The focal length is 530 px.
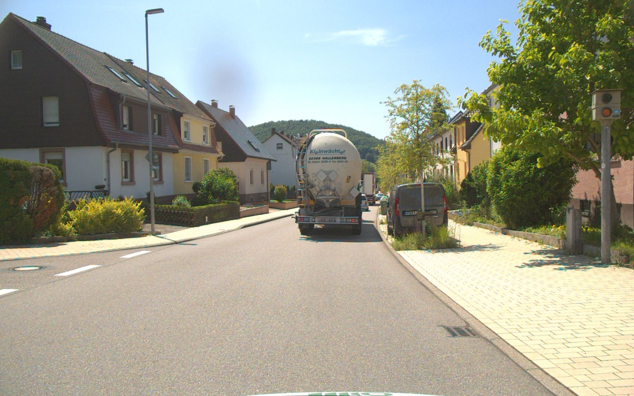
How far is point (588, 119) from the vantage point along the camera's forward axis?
37.4 ft

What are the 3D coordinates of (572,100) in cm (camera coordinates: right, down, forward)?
(608, -218, 1293)

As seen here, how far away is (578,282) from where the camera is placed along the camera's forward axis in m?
8.75

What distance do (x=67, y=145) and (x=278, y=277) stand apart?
2002 cm

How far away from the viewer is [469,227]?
71.2ft

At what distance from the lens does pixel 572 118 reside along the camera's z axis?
13.1 metres

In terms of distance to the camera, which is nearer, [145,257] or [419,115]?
[145,257]

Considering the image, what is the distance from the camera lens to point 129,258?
1324cm

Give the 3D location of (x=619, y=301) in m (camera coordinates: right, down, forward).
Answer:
(4.03, 1.38, 7.24)

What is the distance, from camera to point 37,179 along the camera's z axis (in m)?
15.3

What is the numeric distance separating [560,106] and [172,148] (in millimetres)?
24112

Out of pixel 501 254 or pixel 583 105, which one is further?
pixel 501 254

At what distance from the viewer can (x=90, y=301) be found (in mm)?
7949

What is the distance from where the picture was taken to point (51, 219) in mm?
15889

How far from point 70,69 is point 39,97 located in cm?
226

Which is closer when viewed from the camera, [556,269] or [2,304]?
[2,304]

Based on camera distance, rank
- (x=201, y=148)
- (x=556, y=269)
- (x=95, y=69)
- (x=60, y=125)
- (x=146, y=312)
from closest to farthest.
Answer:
1. (x=146, y=312)
2. (x=556, y=269)
3. (x=60, y=125)
4. (x=95, y=69)
5. (x=201, y=148)

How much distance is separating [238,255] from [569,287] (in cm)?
830

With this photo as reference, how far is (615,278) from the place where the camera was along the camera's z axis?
897 cm

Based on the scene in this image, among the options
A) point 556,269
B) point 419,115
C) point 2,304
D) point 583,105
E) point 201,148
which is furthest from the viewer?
point 201,148

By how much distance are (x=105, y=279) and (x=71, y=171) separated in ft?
60.5

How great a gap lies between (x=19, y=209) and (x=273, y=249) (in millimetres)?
7288

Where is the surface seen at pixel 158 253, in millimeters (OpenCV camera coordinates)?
(-4385, 1501, 14224)
